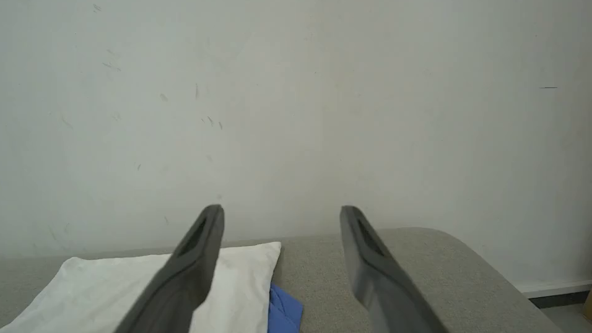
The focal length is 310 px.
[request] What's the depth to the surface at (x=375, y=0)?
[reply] 56.1 cm.
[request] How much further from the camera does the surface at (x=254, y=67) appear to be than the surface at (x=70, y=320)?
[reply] 24.0 cm.
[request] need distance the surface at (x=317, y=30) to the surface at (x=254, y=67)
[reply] 12.9 cm.
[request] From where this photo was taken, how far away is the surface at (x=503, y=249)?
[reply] 72.1 cm.
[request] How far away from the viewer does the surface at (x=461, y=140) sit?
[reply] 63.8 cm.
